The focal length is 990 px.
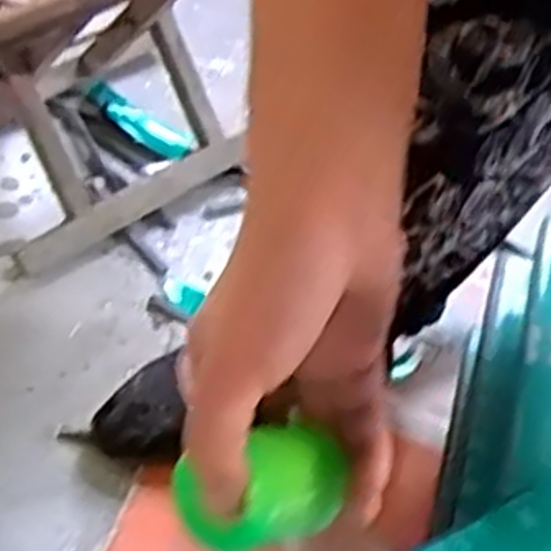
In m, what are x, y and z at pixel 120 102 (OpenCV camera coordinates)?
(-0.174, -0.194, 1.099)

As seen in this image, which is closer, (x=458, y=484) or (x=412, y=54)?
(x=412, y=54)

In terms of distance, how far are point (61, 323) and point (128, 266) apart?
0.095 m

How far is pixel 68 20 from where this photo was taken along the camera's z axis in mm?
766

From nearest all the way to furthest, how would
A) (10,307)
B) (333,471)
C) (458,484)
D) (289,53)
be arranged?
(289,53)
(333,471)
(458,484)
(10,307)

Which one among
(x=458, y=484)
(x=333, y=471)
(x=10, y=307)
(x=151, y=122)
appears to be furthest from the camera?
(x=151, y=122)

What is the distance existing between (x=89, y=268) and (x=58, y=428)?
0.189 meters

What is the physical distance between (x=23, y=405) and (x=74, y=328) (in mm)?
95

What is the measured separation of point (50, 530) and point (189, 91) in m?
0.480

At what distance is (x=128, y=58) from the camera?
1.127 m

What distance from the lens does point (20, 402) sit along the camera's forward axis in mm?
829

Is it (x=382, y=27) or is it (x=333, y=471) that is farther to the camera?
(x=333, y=471)

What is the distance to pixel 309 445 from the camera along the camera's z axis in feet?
1.317

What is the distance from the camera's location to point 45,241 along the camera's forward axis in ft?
3.092

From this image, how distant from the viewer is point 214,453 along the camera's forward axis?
0.355m

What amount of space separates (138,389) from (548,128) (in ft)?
1.228

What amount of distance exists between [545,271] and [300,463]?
0.360 meters

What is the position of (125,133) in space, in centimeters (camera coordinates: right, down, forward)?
(-16.5, -15.6, 107.9)

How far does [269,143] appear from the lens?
1.129 feet

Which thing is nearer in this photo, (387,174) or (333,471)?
(387,174)

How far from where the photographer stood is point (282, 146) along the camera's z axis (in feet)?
1.125

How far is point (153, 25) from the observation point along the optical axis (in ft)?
3.227

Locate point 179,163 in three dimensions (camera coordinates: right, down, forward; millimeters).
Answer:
(-100, -117, 1022)
